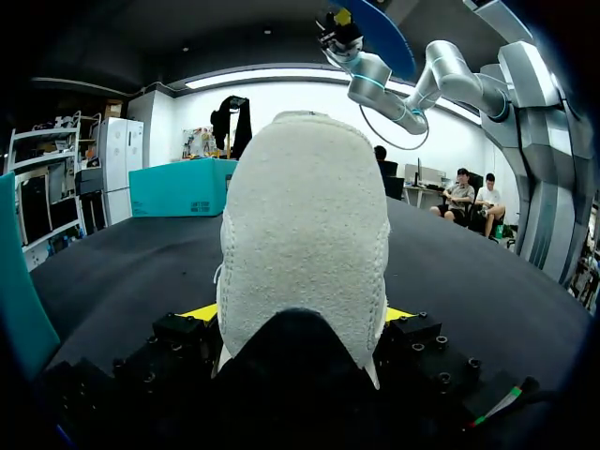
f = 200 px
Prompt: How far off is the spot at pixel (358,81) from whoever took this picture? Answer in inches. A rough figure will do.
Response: 17 in.

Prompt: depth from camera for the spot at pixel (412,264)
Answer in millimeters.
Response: 222 mm.

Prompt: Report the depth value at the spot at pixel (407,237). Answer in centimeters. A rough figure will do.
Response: 32 cm.

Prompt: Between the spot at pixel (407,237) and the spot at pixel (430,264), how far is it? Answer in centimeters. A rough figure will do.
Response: 11 cm.

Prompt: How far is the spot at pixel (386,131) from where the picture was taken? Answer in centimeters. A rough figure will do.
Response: 289 cm.

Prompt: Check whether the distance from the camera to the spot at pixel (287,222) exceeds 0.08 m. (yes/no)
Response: No.

